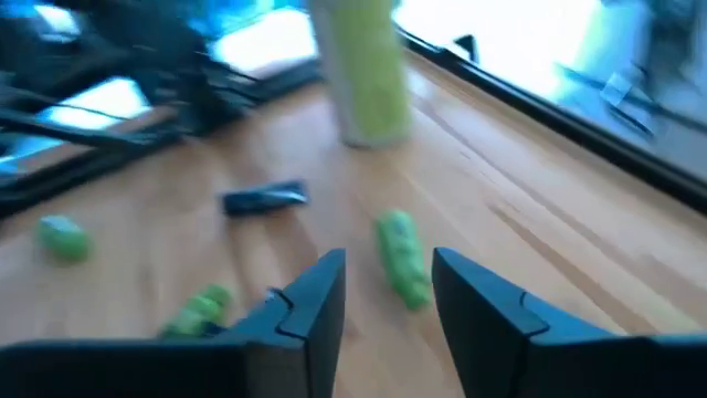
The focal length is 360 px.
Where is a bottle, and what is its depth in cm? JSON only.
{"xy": [359, 44], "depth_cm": 37.7}
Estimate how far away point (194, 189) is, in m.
0.49
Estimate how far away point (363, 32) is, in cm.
37.0
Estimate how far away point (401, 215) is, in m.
0.36
